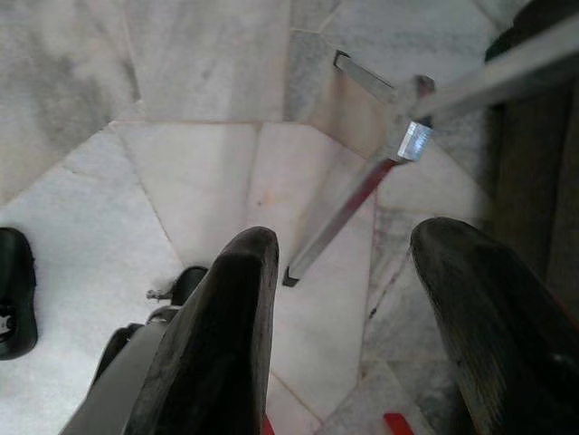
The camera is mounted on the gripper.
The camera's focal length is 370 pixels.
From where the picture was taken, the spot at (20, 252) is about 55.2 centimetres away.
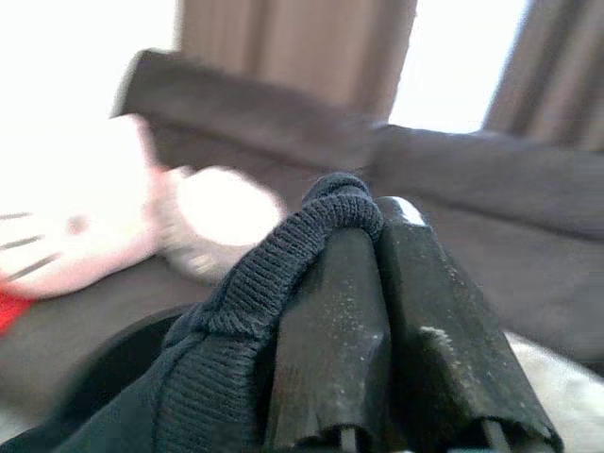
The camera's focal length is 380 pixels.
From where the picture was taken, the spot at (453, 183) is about 90.2 centimetres away.
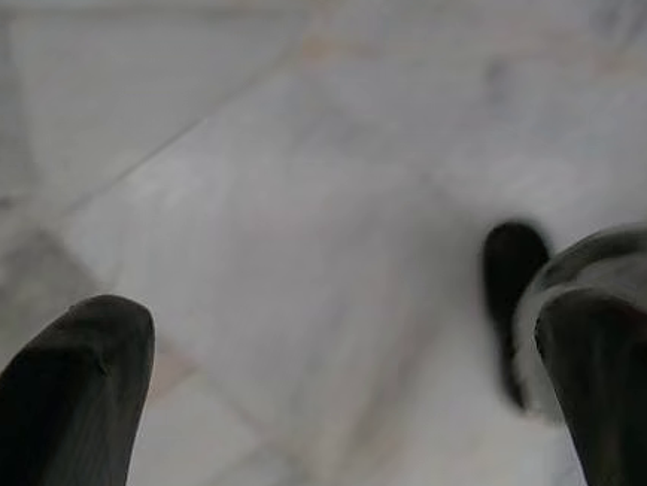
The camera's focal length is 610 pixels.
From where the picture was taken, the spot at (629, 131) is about 60.0 centimetres away.
